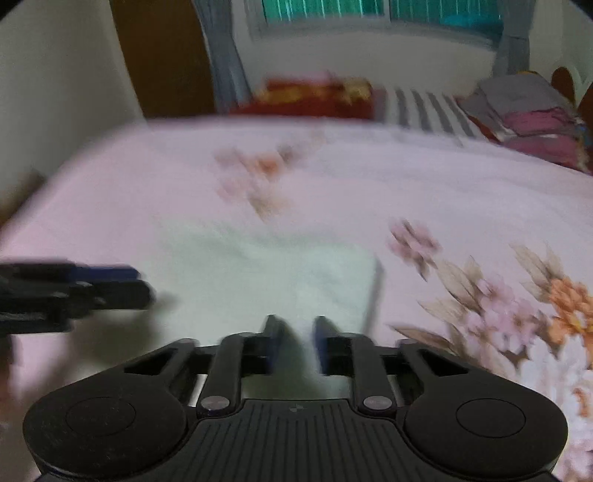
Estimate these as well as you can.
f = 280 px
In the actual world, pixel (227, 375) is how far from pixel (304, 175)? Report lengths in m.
Approx. 0.269 m.
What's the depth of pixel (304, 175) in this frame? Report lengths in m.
Approx. 0.305 m.
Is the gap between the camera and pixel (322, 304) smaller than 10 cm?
Nope.
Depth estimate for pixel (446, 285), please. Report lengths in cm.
Approx. 19.3 cm.
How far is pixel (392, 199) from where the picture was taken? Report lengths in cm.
Approx. 26.4 cm.
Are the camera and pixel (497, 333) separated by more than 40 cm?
Nope.
